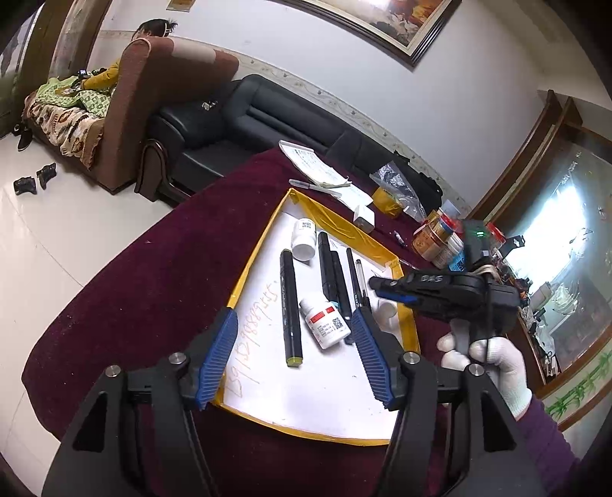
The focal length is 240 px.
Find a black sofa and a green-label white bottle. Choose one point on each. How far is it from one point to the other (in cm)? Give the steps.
Black sofa: pixel (237, 114), depth: about 133.3 cm
Green-label white bottle: pixel (303, 238), depth: about 30.0 cm
Offset across the image: about 96.5 cm
Depth offset = 133.3 - 30.0 = 103.3 cm
Distance = sqrt(offset across the image^2 + depth offset^2) = sqrt(96.5^2 + 103.3^2) = 141.4 cm
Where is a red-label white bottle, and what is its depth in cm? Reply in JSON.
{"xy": [327, 325], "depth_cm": 21.7}
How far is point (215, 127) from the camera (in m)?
1.23
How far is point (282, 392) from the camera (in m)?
0.17
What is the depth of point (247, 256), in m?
0.26
